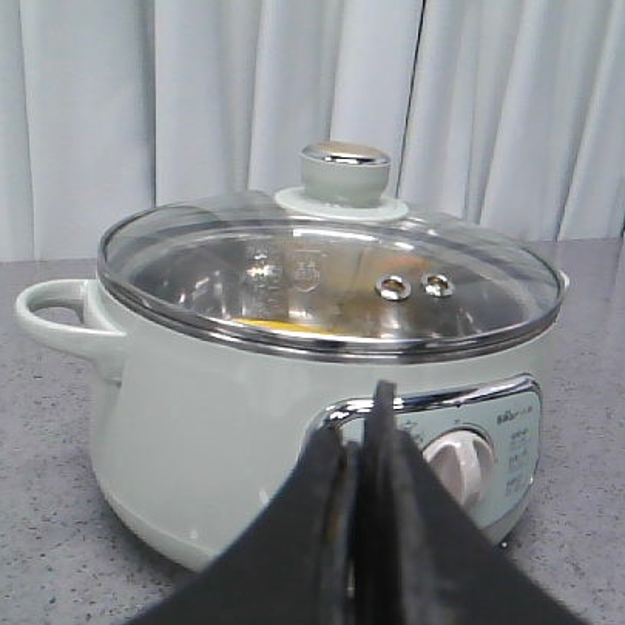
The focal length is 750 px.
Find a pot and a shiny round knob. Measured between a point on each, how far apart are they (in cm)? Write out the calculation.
Pot: at (226, 317), depth ≈ 30.5 cm
Shiny round knob: at (459, 456), depth ≈ 30.6 cm
Gap across the image ≈ 11.0 cm
Depth gap = 30.6 − 30.5 = 0.1 cm
Distance = √(gap across the image² + depth gap²) = √(11.0² + 0.1²) = 11.0 cm
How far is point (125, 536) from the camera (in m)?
0.390
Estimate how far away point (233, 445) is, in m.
0.311
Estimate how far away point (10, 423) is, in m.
0.479
